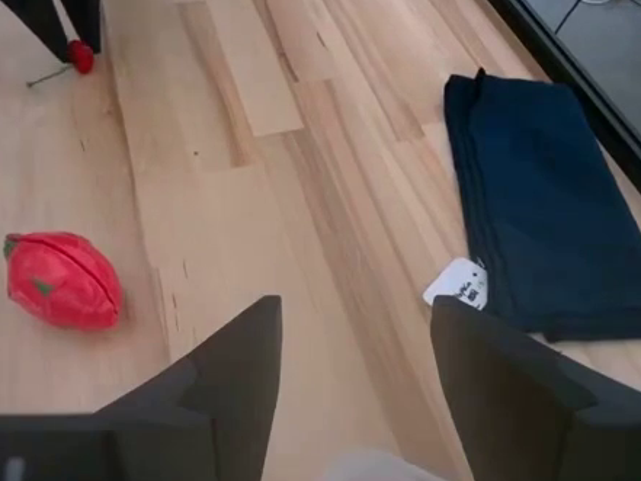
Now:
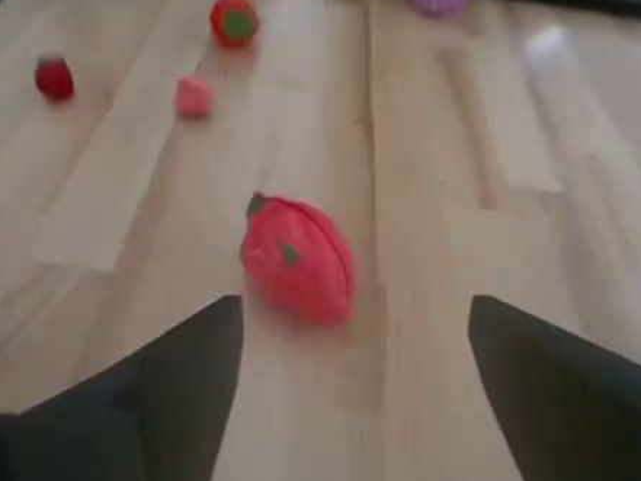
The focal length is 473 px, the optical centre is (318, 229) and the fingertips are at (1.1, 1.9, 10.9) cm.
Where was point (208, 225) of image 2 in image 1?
out of view
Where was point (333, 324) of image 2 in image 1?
[107, 325]
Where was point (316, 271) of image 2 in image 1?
[75, 293]
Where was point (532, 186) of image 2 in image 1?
[275, 131]
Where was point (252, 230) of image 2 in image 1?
[11, 272]
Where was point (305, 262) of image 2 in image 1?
[62, 291]
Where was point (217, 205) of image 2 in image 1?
out of view
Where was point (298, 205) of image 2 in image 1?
[45, 240]
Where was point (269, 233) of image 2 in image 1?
[25, 273]
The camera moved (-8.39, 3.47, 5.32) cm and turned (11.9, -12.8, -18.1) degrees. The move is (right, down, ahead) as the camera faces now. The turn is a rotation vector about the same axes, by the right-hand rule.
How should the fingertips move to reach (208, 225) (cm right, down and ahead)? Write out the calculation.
Same point in image 1: out of view, so can't triangulate
Depth ≈ 26.7 cm
Right of the camera = (x - centre x) * depth / focal length = (208 - 318) * 26.7 / 473 = -6.2 cm
Down from the camera = (y - centre y) * depth / focal length = (225 - 229) * 26.7 / 473 = -0.2 cm
Offset = (right, down, depth) - fingertips = (-6.2, -0.2, 26.7) - (1.1, 1.9, 10.9) = (-7.3, -2.1, 15.8) cm
Would the fingertips close on that exact spot? no
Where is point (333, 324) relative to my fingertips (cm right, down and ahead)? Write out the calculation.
Same point in image 1: (107, 325)
Lens distortion: small
Without the rotation = (107, 325) rotated by (-11.9, 12.8, 18.1) degrees = (182, 366)
Disparity in x = 182 - 333 = -151 px
Pixels from centre = 182 - 318 = -136 px
Depth = (focal length * move right - pixels from centre * move ahead) / disparity = (473 * (-8.39) - (-136) * 5.32) / (-151) = (-3968.47 - (-723.52)) / (-151) = -3244.95 / (-151) = 21.5 cm
Right of the camera = (x - centre x) * depth / focal length = (333 - 318) * 21.5 / 473 = 0.7 cm
Down from the camera = (y - centre y) * depth / focal length = (324 - 229) * 21.5 / 473 = 4.3 cm
Offset = (right, down, depth) - fingertips = (0.7, 4.3, 21.5) - (1.1, 1.9, 10.9) = (-0.4, 2.4, 10.6) cm
Would the fingertips close on that exact spot? no
